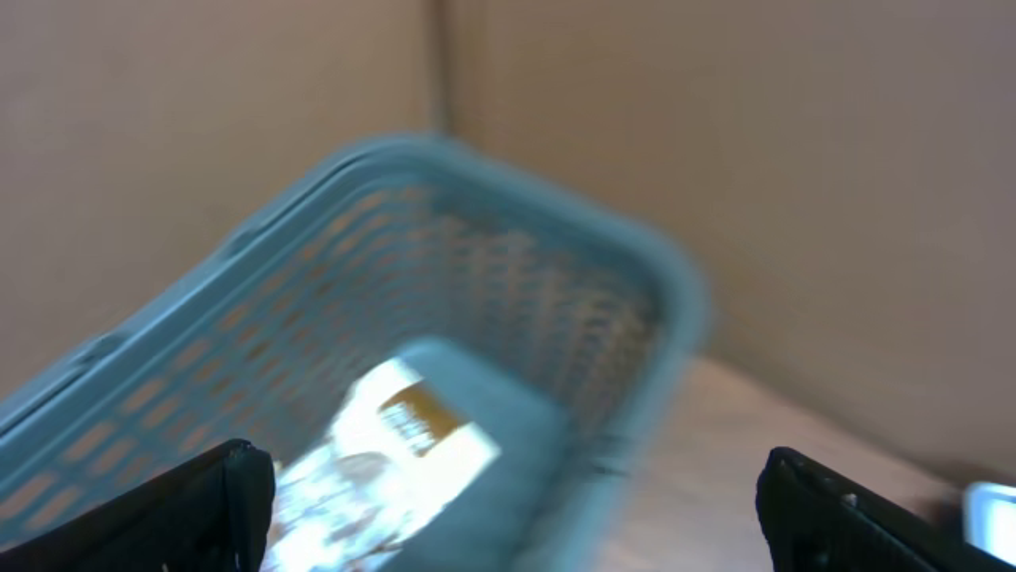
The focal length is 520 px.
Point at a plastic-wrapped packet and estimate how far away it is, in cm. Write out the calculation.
Location: (369, 486)
Edges: (318, 446), (408, 536)
Span in pixels = √((408 − 318)² + (536 − 446)²) = 127 px
Physical span ≈ 12.5 cm
Distance = focal length × physical span ÷ span in pixels = 520 × 12.5 ÷ 127 = 51.2 cm
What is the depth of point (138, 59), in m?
0.386
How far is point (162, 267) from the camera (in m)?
0.477
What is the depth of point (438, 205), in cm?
44.5
